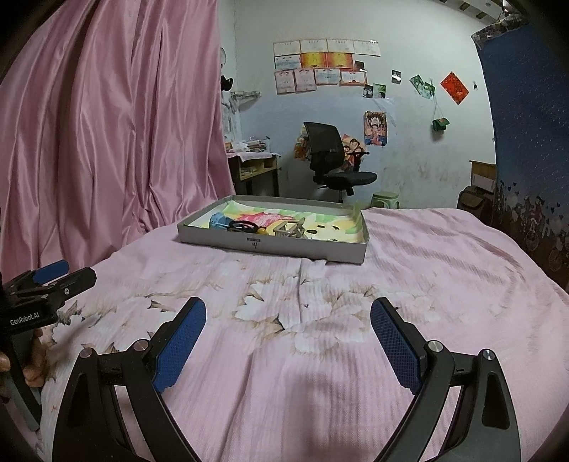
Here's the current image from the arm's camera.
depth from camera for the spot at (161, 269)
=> 0.287 metres
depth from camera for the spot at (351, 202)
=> 2.175 metres
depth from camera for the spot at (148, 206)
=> 0.830 metres
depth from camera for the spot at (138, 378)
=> 0.049 metres
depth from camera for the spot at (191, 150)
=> 1.032 metres
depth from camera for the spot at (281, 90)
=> 1.886 metres
